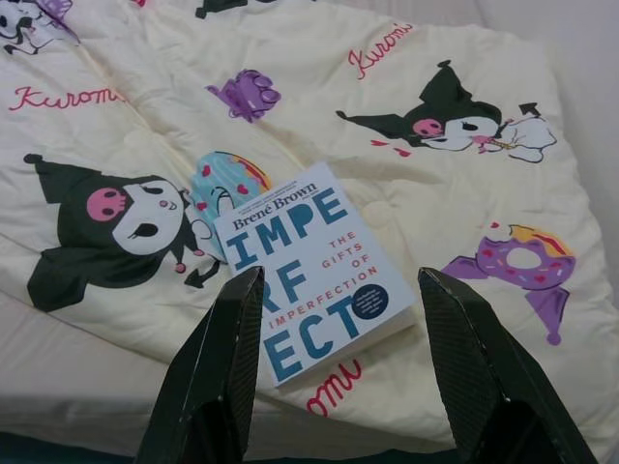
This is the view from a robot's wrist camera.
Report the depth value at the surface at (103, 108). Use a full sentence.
Along the camera's viewing axis, the surface at (103, 108) is 51.3 centimetres out.
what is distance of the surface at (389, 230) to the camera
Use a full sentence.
The depth of the surface at (389, 230) is 41.1 centimetres.
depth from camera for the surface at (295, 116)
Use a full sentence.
From the viewpoint of this photo, the surface at (295, 116) is 52.7 centimetres away.
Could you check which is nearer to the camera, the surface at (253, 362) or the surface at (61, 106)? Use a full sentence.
Between the surface at (253, 362) and the surface at (61, 106), the one more in the foreground is the surface at (253, 362).
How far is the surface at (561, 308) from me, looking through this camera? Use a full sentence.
From where the picture was taken, the surface at (561, 308) is about 35.9 centimetres away.
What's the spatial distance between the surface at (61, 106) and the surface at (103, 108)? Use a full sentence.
The estimated distance from the surface at (103, 108) to the surface at (61, 106) is 5.0 centimetres.
